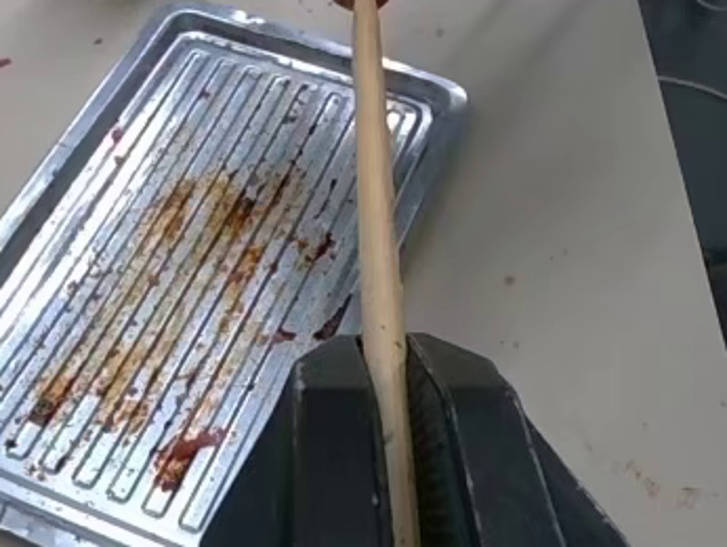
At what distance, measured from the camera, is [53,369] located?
257 mm

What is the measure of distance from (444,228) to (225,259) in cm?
7.5

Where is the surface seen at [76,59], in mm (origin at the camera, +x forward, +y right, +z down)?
(351, -122, -91)

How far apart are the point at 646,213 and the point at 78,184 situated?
20.2 centimetres

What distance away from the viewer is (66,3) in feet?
1.225

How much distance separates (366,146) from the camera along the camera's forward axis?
133 millimetres

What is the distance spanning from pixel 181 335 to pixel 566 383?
12.0cm

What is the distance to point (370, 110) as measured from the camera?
142 mm

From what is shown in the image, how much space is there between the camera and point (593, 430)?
0.785 ft

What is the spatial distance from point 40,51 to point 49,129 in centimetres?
4.9

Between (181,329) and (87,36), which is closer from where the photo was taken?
(181,329)

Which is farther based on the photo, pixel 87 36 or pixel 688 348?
pixel 87 36

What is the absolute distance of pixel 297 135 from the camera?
1.029ft

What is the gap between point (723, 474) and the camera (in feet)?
0.753

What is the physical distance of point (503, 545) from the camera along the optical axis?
0.062 m

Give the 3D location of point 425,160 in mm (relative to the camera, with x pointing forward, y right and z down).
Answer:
(299, 22, -40)

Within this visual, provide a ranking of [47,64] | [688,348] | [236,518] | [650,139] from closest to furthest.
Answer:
1. [236,518]
2. [688,348]
3. [650,139]
4. [47,64]

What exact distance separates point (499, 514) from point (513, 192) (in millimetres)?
235

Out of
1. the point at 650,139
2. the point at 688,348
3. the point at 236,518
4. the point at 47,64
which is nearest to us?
the point at 236,518

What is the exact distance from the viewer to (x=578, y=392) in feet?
0.807

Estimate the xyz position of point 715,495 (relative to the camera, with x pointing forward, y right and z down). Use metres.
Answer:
(0.227, 0.095, 0.060)

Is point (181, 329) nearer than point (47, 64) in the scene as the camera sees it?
Yes

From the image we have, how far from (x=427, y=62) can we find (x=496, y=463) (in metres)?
0.283
